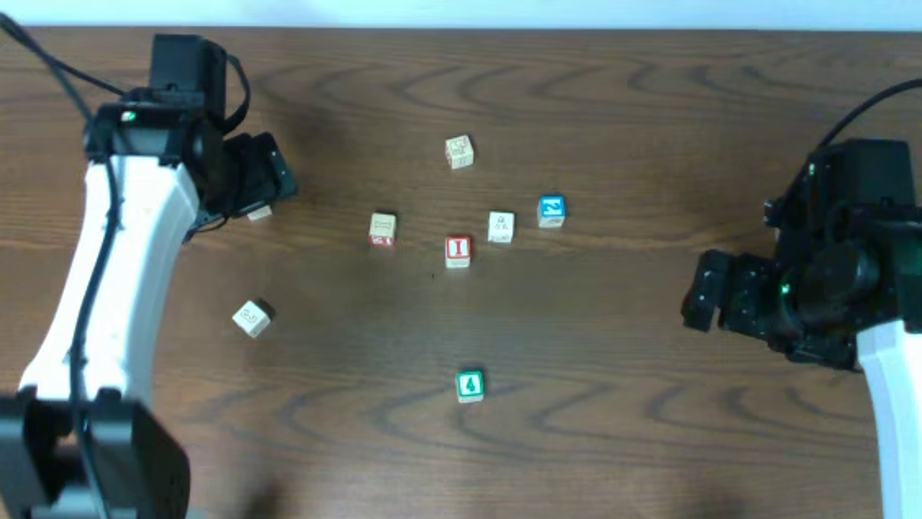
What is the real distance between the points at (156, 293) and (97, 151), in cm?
11.2
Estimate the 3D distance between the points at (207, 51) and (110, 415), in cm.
33.2
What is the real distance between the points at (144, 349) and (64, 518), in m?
0.11
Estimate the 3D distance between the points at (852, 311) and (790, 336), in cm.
12.3
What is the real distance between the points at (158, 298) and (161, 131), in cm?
12.1
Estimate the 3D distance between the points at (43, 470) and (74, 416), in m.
0.04
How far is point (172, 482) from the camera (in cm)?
48.5
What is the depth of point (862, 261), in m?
0.43
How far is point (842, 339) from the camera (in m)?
0.60
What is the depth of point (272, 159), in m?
0.74
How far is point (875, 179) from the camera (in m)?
0.49
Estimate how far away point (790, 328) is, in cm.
56.8
